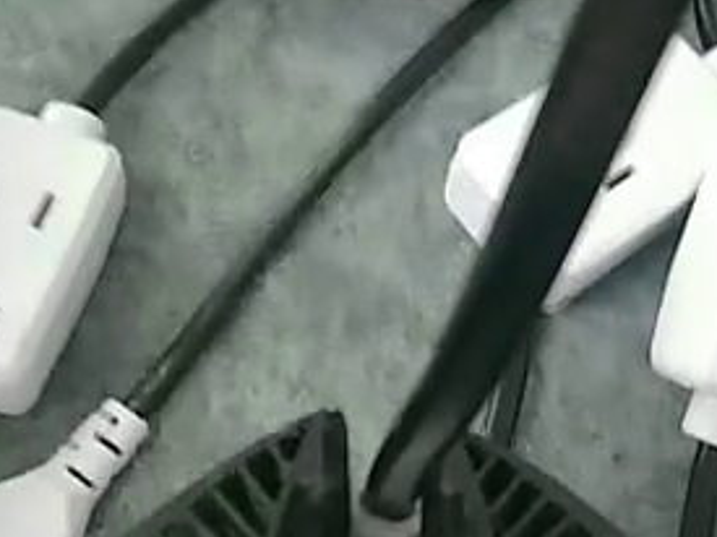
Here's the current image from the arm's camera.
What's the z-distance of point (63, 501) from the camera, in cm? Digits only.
19.9
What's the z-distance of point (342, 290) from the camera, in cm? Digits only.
21.6
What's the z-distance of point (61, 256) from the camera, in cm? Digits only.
20.5
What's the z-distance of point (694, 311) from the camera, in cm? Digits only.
18.4
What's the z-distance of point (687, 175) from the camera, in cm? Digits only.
19.0
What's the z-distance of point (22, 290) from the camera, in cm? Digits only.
20.3
